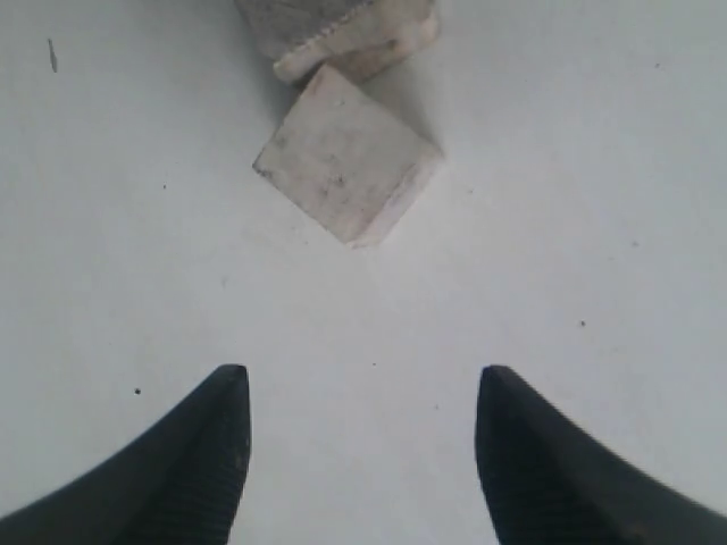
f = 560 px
**Wrist camera view: which way, up or down, to aim the gripper at the smallest cube?**
up

**How far should you strafe to line up with the smallest cube? I need it in centimetres.**
left by 0.4

**Along the direction of approach, how far does the smallest cube lie ahead of the tips? I need it in centimetres. Number only.**
5.1

